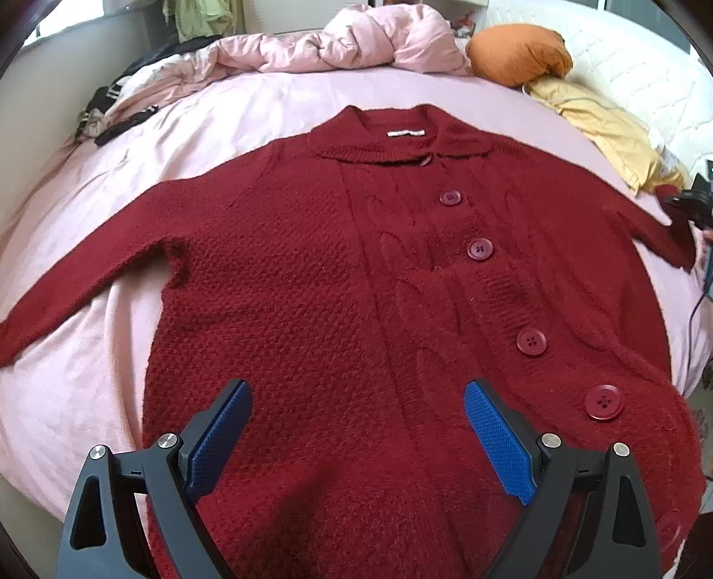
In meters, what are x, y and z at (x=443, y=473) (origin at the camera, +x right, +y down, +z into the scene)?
(0.046, 0.097, 0.121)

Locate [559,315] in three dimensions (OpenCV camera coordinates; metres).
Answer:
(0.161, 0.019, 0.181)

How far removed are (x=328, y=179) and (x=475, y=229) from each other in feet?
0.549

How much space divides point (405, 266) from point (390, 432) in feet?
0.415

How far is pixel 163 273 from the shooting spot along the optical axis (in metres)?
0.221

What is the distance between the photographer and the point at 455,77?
2.135ft

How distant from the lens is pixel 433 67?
0.635m

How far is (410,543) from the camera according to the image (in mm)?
96

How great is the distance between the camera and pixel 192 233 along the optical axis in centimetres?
23.4

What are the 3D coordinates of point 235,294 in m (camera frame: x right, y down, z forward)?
(-0.095, 0.003, 0.207)

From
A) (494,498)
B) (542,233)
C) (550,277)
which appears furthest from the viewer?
(542,233)

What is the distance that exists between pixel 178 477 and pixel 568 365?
21.8cm

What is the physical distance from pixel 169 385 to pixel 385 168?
1.016 feet

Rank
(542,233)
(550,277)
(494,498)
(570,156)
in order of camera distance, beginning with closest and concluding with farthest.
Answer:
(494,498) → (550,277) → (542,233) → (570,156)

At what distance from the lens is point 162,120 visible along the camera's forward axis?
0.520m

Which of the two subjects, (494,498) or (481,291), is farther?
(481,291)

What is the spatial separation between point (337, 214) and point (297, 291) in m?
0.095

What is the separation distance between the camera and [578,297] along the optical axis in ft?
0.636

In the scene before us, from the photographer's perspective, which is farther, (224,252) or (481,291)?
(224,252)

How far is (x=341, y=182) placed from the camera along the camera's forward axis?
0.973ft

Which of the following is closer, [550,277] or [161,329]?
[161,329]

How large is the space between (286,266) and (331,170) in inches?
5.95

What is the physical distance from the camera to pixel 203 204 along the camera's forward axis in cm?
27.2
